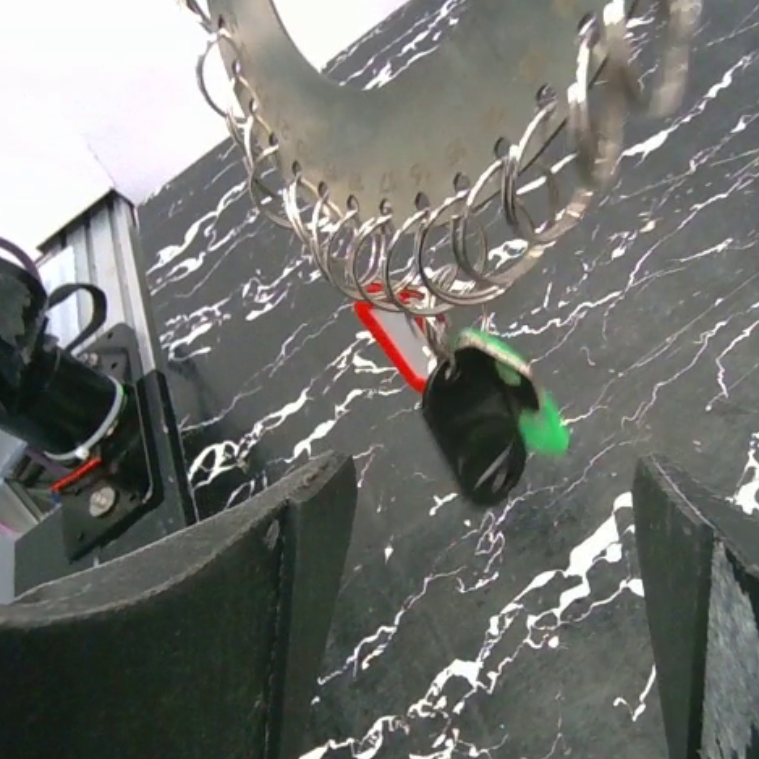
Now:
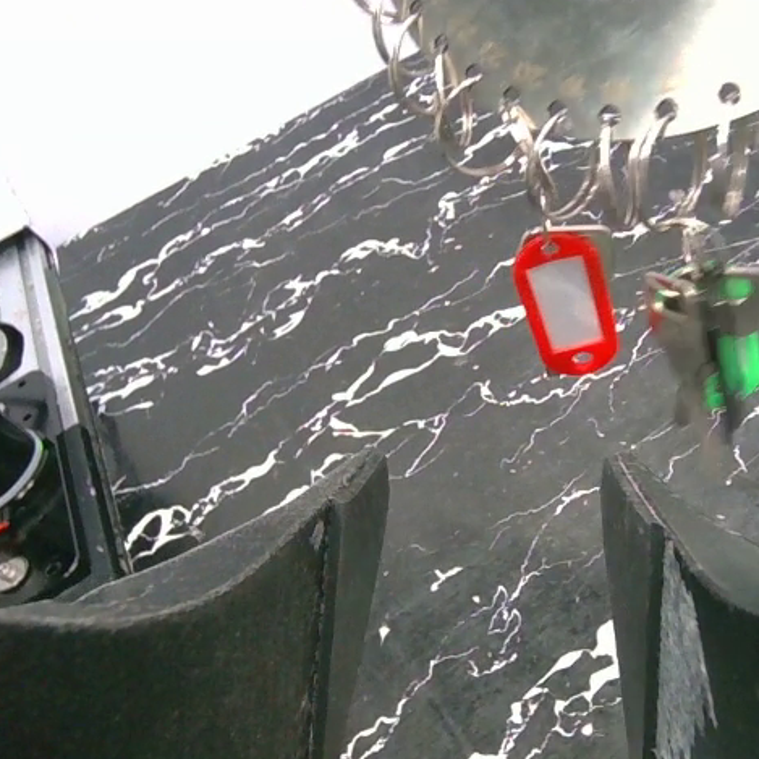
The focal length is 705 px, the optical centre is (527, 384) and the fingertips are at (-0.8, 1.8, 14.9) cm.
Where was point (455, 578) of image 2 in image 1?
[450, 504]
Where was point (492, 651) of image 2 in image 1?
[477, 570]
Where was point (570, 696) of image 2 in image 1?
[541, 612]
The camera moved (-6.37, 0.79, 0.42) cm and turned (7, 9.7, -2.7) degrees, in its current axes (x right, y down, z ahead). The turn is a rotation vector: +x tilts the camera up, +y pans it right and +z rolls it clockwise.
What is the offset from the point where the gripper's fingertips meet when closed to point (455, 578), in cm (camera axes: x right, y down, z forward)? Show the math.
Match in image 1: (450, 504)
Lens distortion: small
With the camera's turn undone = (450, 504) rotated by (-7, -9.7, 2.7) degrees = (313, 594)
Disparity in x = 313 - 455 = -142 px
Pixels from centre = 313 - 527 = -214 px
Depth = (focal length * move right - pixels from centre * move ahead) / disparity = (705 * (-6.37) - (-214) * 0.42) / (-142) = (-4490.85 - (-89.88)) / (-142) = -4400.97 / (-142) = 31.0 cm
Right of the camera = (x - centre x) * depth / focal length = (455 - 527) * 31.0 / 705 = -3.2 cm
Down from the camera = (y - centre y) * depth / focal length = (578 - 384) * 31.0 / 705 = 8.5 cm
Offset = (right, down, depth) - fingertips = (-3.2, 8.5, 31.0) - (-0.8, 1.8, 14.9) = (-2.4, 6.7, 16.1) cm
Between the fingers? no
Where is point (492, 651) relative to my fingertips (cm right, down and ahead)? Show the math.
Match in image 1: (477, 570)
Lens distortion: small
With the camera's turn undone = (477, 570) rotated by (-7, -9.7, 2.7) degrees = (338, 667)
Disparity in x = 338 - 492 = -154 px
Pixels from centre = 338 - 527 = -189 px
Depth = (focal length * move right - pixels from centre * move ahead) / disparity = (705 * (-6.37) - (-189) * 0.42) / (-154) = (-4490.85 - (-79.38)) / (-154) = -4411.47 / (-154) = 28.6 cm
Right of the camera = (x - centre x) * depth / focal length = (492 - 527) * 28.6 / 705 = -1.4 cm
Down from the camera = (y - centre y) * depth / focal length = (651 - 384) * 28.6 / 705 = 10.8 cm
Offset = (right, down, depth) - fingertips = (-1.4, 10.8, 28.6) - (-0.8, 1.8, 14.9) = (-0.6, 9.0, 13.7) cm
Between the fingers? no
